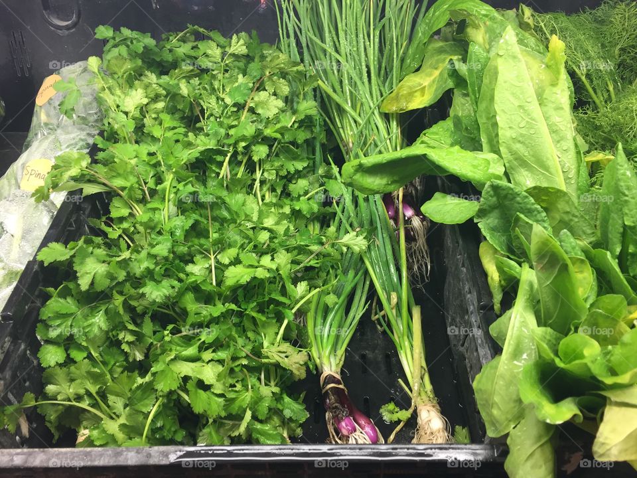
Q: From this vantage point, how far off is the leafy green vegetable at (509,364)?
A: The leafy green vegetable at (509,364) is at a depth of 63.1 centimetres.
